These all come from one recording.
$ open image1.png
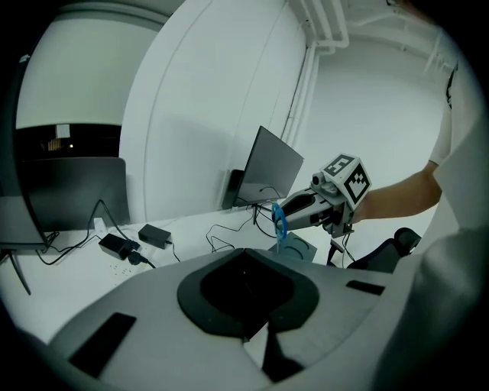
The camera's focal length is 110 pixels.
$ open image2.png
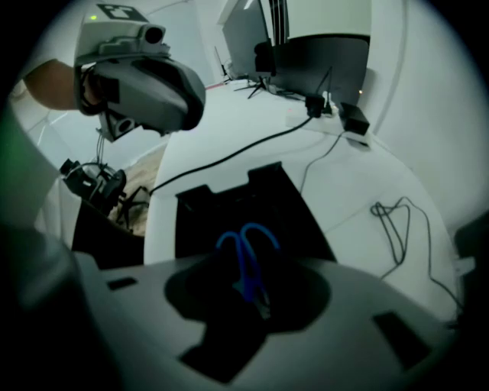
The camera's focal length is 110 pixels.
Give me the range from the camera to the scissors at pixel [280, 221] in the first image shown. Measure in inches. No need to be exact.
around 8 inches

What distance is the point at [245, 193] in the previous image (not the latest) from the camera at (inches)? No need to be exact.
around 22 inches

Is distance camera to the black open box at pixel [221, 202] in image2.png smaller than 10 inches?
yes

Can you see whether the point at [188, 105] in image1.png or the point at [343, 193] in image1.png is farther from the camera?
the point at [188, 105] in image1.png

